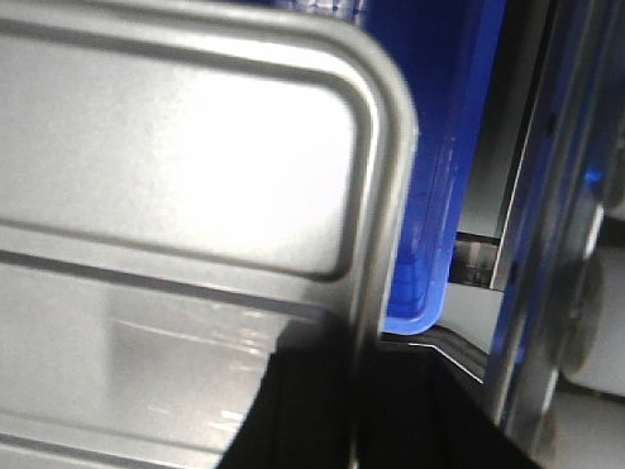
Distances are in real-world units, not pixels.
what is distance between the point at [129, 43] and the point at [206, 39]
1.3 centimeters

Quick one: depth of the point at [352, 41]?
9.5 centimeters

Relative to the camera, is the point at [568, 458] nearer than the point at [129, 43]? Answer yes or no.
no

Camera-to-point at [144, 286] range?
11.8 centimeters

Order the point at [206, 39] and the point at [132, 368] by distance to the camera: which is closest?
the point at [206, 39]

